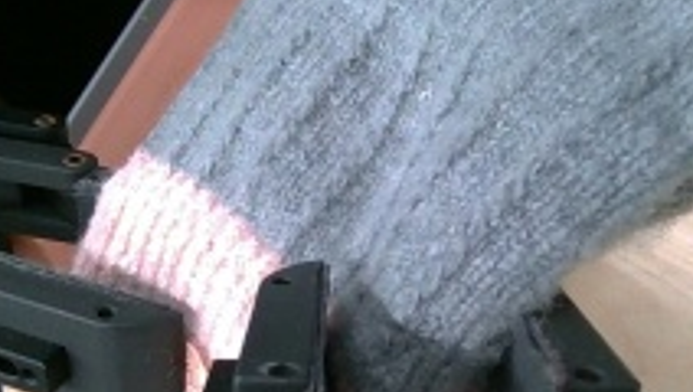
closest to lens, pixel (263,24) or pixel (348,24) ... pixel (348,24)
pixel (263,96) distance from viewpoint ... 4.9 in
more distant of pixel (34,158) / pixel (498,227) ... pixel (34,158)
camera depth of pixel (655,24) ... 3.3 in
